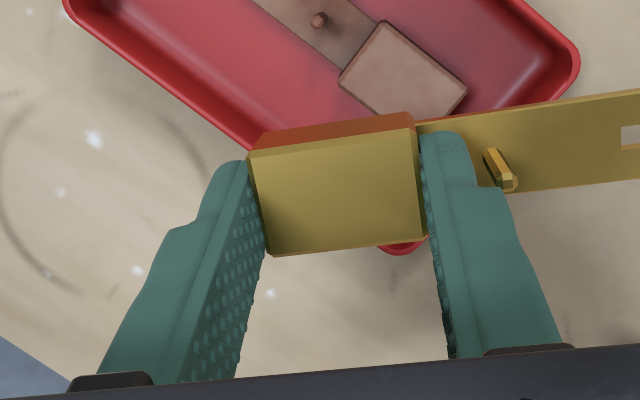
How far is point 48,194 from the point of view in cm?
27.0

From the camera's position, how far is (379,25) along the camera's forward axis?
0.209m

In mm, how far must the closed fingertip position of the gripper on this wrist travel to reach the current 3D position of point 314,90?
95

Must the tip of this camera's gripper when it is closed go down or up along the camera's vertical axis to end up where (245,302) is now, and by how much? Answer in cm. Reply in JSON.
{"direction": "down", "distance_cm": 2.6}

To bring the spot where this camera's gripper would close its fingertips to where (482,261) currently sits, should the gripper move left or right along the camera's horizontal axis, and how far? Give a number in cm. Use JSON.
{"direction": "right", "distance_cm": 2.1}

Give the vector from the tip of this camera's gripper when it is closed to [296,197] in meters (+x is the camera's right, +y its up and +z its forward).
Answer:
(-0.011, -0.004, -0.011)

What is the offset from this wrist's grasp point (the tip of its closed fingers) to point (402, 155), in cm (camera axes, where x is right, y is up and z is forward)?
(1.3, 0.5, -1.8)

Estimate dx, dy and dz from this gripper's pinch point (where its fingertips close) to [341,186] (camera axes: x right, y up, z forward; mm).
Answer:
(0, -2, -14)

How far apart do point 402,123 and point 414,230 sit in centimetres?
2.5

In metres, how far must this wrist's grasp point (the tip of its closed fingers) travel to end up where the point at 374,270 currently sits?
0.124

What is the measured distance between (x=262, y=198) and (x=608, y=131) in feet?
0.279

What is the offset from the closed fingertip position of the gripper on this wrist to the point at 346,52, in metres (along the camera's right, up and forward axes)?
(0.005, 0.051, 0.076)

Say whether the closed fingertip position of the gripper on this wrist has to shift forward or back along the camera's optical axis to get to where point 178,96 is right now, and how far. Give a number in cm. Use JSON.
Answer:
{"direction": "forward", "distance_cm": 6.5}

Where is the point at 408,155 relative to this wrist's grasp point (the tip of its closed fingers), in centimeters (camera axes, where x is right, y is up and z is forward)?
(1.5, 0.5, -1.8)

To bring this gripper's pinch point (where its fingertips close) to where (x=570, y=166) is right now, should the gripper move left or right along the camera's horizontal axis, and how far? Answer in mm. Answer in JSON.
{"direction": "right", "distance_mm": 57}

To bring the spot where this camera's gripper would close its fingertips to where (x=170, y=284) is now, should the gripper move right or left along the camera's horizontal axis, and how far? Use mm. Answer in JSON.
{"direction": "left", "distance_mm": 33}

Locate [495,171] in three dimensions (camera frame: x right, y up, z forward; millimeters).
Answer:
(39, 6, 134)

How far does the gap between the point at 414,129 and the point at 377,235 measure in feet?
0.087

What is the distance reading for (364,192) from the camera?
5.47 inches

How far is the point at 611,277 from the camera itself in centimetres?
26.0
